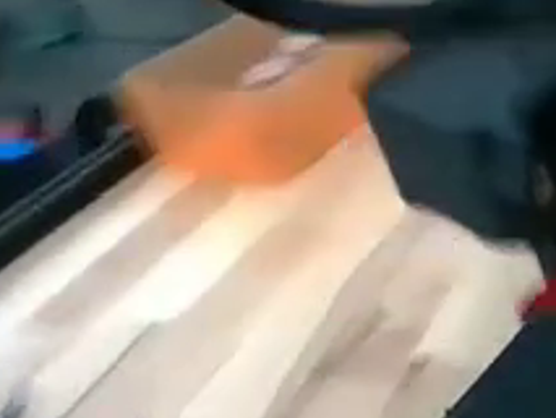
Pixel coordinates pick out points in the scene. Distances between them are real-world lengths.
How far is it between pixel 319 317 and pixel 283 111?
0.17 meters

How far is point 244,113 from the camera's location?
1.812 ft

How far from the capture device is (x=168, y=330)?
459mm

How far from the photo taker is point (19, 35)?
462.9 cm

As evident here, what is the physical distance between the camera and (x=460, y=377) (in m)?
0.37

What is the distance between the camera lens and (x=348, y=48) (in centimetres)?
60.0

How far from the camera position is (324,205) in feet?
1.77

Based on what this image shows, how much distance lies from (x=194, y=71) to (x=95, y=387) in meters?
0.28

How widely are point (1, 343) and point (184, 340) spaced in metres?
0.10

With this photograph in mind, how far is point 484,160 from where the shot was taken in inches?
6.37

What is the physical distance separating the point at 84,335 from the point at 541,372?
41.6cm

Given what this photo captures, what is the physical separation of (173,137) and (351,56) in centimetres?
13.2

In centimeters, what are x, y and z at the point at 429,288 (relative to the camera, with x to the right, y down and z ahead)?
(7.8, 4.1, 43.4)

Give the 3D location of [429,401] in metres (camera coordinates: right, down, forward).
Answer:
(0.065, 0.083, 0.363)

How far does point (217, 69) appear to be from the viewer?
2.178ft

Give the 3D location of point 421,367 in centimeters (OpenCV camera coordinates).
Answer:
(6.5, 7.2, 38.5)

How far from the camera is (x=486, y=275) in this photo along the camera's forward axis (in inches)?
17.02

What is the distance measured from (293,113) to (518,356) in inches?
19.22

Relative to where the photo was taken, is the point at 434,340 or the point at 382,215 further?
the point at 382,215
